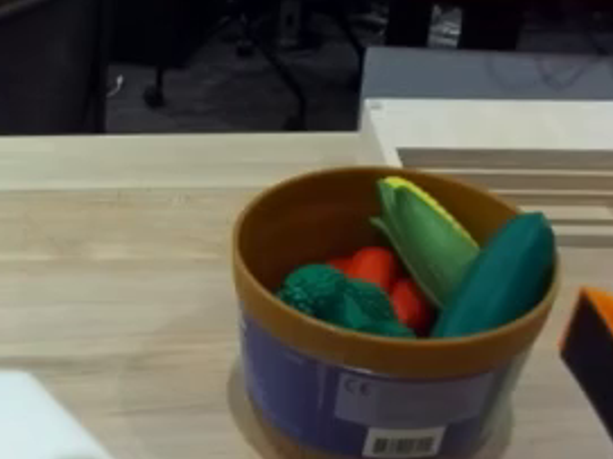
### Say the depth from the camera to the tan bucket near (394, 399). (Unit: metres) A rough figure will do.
0.32

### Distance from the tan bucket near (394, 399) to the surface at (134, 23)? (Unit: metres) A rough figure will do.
2.60

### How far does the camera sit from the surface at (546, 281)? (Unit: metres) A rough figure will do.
0.36

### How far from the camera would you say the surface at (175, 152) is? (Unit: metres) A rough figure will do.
0.63

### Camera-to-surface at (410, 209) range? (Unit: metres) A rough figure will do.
0.40

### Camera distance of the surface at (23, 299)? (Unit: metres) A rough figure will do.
0.46

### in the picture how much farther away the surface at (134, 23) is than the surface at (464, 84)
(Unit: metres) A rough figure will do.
1.20

